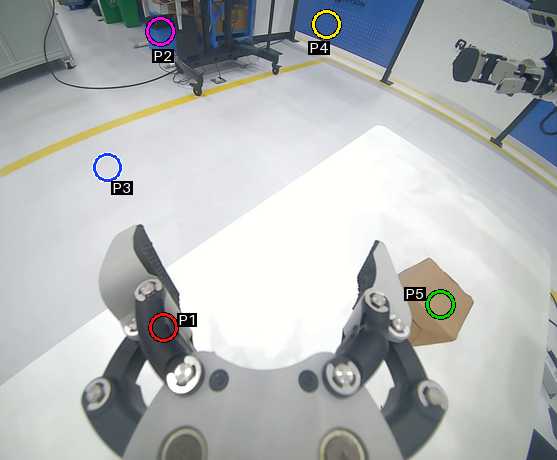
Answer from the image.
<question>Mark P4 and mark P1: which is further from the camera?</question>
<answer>That would be mark P4.</answer>
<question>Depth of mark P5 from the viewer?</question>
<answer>Somewhere near 25.5 centimeters.</answer>
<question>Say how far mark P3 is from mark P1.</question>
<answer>Somewhere around 149.2 centimeters.</answer>
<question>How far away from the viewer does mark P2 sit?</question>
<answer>That's 193.9 centimeters.</answer>
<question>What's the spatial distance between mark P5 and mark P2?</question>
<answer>About 300.5 centimeters.</answer>
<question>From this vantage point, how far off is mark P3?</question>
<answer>Mark P3 sits about 118.7 centimeters away.</answer>
